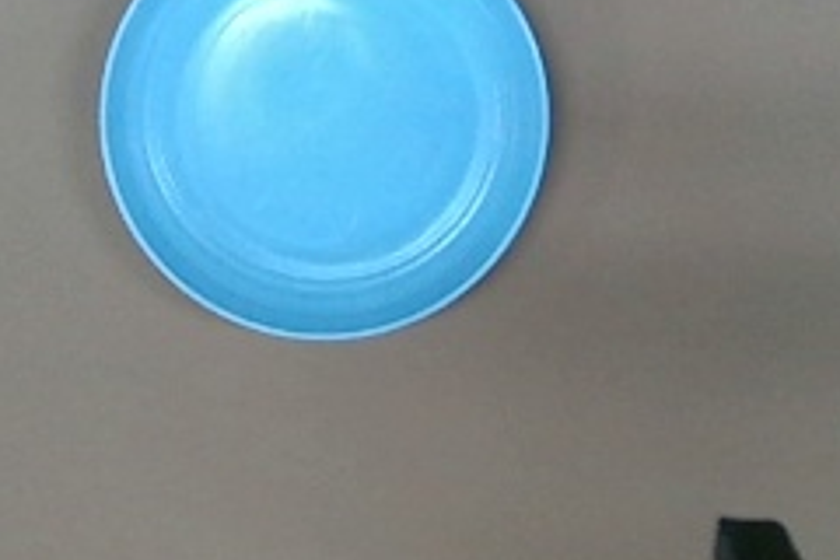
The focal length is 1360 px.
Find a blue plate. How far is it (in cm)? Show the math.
Location: (327, 85)
Endpoints: (103, 117), (547, 117)
Size in the image = 547 − 103 = 444 px
Actual size ≈ 19.9 cm
Depth = focal length × actual size ÷ size in the image = 1360 × 19.9 ÷ 444 = 61.0 cm
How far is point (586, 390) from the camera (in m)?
0.65
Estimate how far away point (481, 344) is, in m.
0.64
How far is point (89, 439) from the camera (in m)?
0.65
